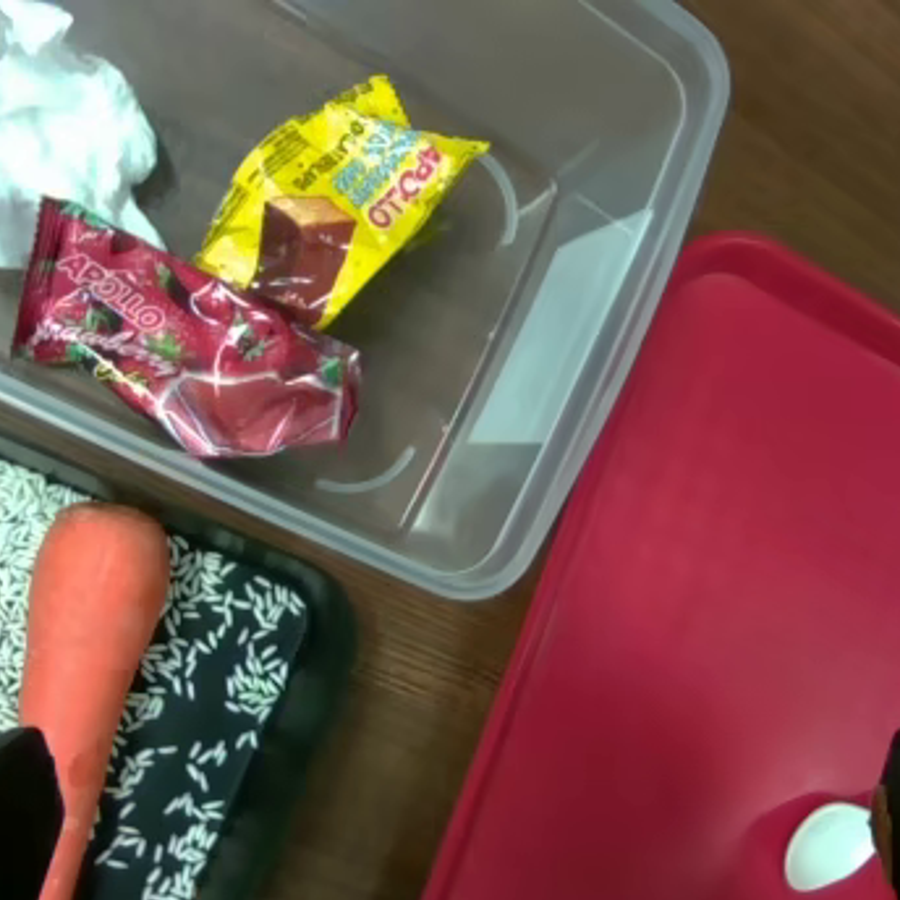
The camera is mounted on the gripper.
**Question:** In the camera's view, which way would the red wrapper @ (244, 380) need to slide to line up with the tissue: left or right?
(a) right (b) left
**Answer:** (b)

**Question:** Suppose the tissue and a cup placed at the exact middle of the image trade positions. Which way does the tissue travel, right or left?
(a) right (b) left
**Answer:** (a)

